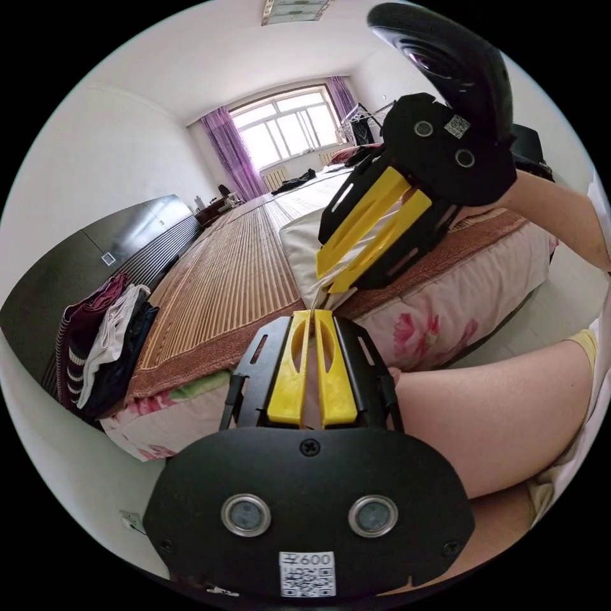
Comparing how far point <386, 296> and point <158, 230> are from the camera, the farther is point <158, 230>.
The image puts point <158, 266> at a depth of 62.2 inches.
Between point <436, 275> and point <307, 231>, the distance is 16.2 inches.
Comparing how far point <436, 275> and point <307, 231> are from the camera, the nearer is point <436, 275>.
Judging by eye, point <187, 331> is 18.3 inches from the camera.
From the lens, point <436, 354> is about 12.7 inches away.
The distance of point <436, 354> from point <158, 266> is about 96.1 inches.
